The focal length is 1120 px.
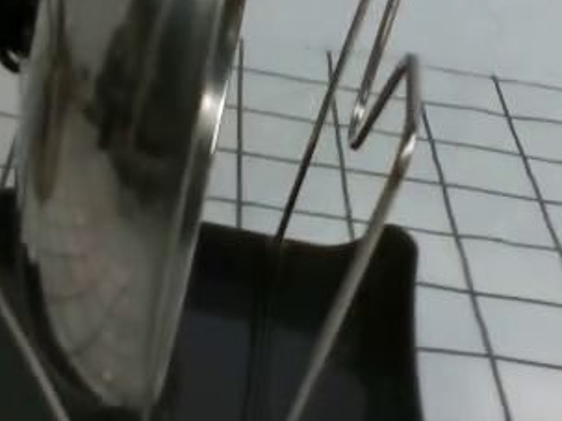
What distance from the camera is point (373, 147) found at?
0.54 metres

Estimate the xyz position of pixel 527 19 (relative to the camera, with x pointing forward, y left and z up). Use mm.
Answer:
(600, -132, 102)

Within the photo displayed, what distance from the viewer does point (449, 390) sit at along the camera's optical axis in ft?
1.35

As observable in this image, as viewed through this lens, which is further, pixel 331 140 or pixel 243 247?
pixel 331 140

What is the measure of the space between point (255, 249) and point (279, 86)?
0.16 meters

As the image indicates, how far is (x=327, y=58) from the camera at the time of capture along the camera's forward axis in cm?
60.0

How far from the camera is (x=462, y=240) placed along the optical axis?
1.610 feet

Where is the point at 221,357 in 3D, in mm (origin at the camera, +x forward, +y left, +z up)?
(404, 21, -53)

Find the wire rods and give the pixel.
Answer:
(357, 123)

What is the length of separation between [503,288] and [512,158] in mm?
108

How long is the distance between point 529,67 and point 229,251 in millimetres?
262

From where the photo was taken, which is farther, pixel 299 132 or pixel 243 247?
pixel 299 132

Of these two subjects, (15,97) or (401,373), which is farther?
(15,97)

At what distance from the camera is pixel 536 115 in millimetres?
597

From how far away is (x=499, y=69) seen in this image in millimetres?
619

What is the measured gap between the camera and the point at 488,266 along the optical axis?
47.9 cm

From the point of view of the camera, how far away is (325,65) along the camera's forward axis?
0.59m

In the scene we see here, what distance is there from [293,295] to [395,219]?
0.263ft
